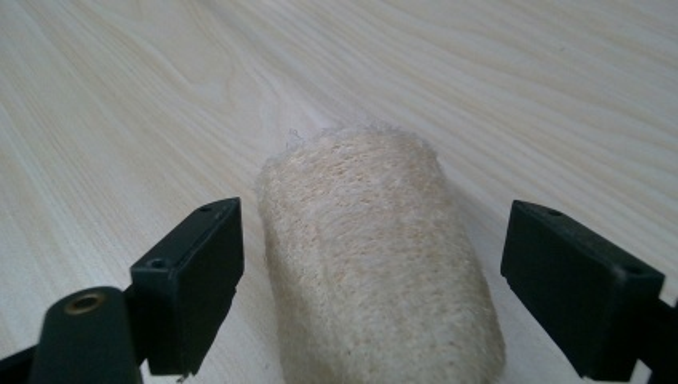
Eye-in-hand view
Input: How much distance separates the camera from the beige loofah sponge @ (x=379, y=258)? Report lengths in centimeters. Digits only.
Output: 8.5
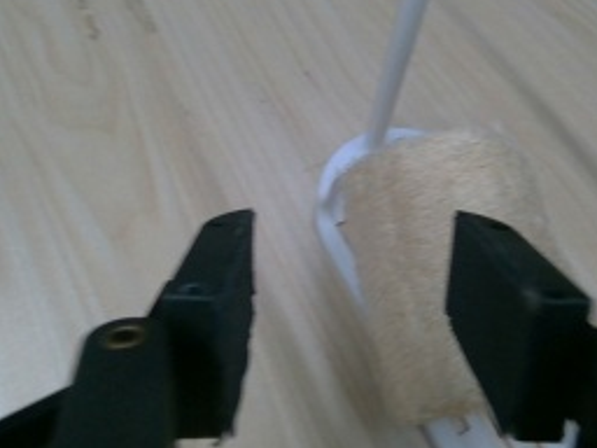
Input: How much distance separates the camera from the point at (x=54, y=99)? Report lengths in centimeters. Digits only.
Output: 22.6
